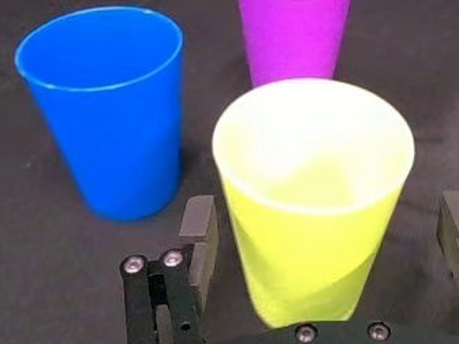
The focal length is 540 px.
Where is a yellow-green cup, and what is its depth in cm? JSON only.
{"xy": [313, 154], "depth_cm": 19.8}
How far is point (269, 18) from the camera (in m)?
0.267
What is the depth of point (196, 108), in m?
0.315
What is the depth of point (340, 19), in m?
0.278
